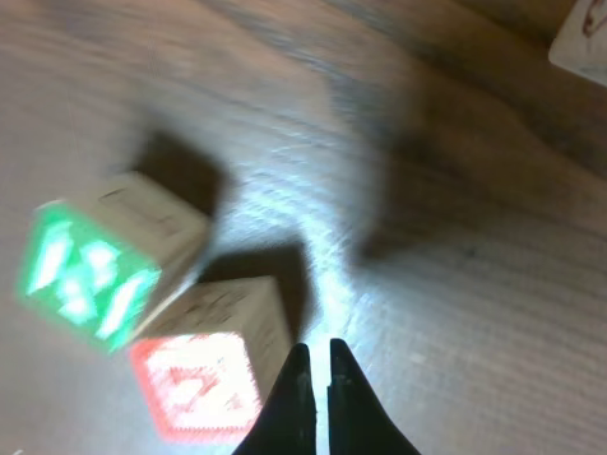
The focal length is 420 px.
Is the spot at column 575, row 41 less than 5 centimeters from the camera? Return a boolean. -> False
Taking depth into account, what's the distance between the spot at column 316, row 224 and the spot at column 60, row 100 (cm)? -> ~8.0 centimeters
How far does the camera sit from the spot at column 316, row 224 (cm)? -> 11.2 centimeters, roughly.
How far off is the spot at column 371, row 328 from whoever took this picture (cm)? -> Estimated at 11.9 centimeters.
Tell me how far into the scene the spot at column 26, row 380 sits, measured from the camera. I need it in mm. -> Around 159 millimeters.
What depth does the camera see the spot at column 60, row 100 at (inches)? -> Looks like 4.5 inches.
